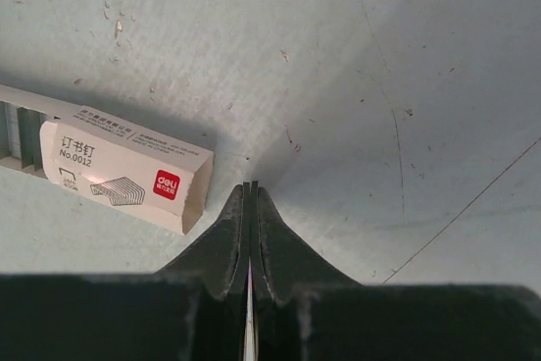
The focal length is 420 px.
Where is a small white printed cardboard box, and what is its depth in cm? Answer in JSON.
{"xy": [139, 171], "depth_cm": 14.2}
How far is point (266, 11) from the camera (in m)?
0.13
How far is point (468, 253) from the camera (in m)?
0.14
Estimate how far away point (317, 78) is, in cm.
13.2
